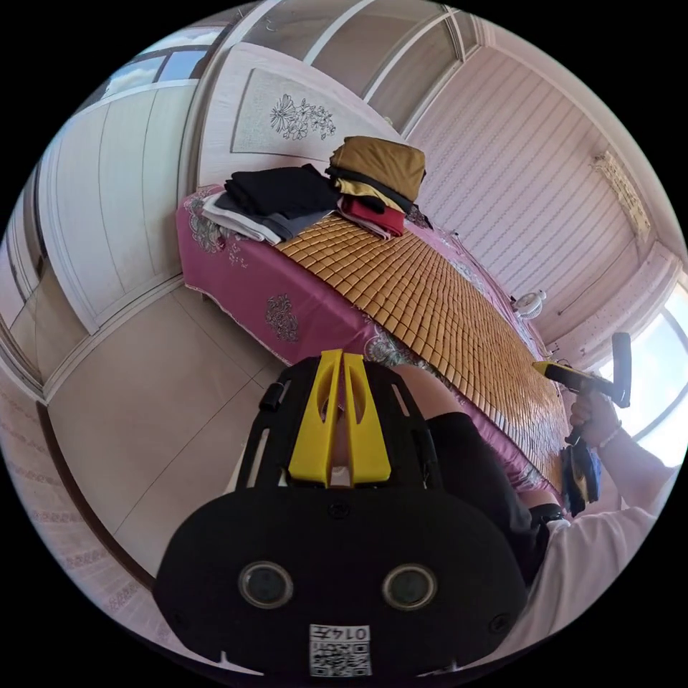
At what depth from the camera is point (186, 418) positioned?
0.67m

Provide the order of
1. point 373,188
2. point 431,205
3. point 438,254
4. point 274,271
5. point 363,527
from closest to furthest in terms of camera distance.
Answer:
point 363,527 < point 274,271 < point 373,188 < point 438,254 < point 431,205

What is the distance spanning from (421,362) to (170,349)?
1.08m

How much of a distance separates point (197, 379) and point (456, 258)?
190.6 centimetres

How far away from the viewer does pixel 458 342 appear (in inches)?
23.91

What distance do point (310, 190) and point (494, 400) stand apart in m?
0.94

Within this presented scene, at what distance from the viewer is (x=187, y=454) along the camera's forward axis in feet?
1.96

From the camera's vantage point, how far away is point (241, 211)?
44.4cm

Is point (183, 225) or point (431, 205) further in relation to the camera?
point (431, 205)

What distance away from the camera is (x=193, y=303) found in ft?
3.02

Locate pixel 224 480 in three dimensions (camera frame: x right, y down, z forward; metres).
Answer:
(-0.483, 0.515, 0.614)

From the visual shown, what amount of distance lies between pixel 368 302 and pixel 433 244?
3.790 feet

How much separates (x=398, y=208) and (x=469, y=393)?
2.547 ft

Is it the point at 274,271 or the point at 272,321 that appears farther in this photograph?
the point at 272,321

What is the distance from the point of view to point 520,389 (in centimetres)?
72.1

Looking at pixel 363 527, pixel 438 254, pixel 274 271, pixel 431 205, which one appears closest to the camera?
pixel 363 527

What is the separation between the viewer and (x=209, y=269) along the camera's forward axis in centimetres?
62.1

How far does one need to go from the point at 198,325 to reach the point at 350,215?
0.91 m

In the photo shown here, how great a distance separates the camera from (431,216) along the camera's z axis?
6.840ft

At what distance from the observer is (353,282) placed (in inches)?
20.13

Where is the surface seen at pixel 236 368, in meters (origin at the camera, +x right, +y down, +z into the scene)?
(-0.521, 0.086, 0.875)

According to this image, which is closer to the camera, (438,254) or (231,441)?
(231,441)

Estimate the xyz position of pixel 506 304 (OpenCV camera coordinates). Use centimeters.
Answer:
(146.5, -41.7, 147.0)
